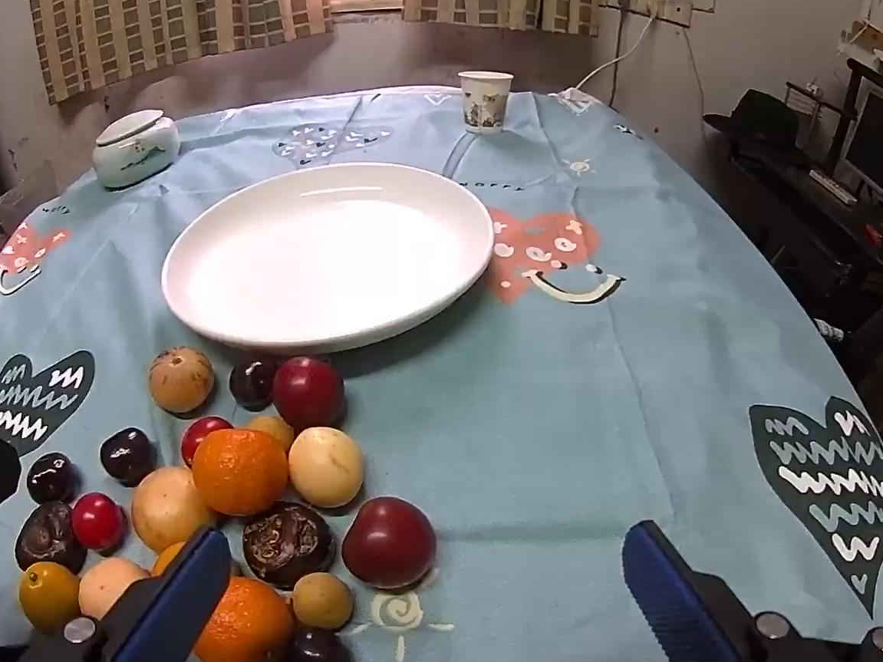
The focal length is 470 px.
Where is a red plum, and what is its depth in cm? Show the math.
Pixel: (390, 541)
Edges: (351, 526), (432, 564)
Size in pixels = sqrt((432 - 351)^2 + (564 - 526)^2) = 89 px
Real size ≈ 3.8 cm
Depth = focal length * real size / size in pixels = 470 * 3.8 / 89 = 20.1 cm
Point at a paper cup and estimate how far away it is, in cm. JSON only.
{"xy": [483, 101], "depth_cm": 53.2}
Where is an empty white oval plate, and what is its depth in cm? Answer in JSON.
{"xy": [250, 259], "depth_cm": 36.4}
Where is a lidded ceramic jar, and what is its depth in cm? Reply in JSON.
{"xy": [134, 149], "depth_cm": 48.9}
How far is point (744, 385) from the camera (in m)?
0.27
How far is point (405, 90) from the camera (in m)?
0.69
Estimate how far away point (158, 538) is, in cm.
19.2
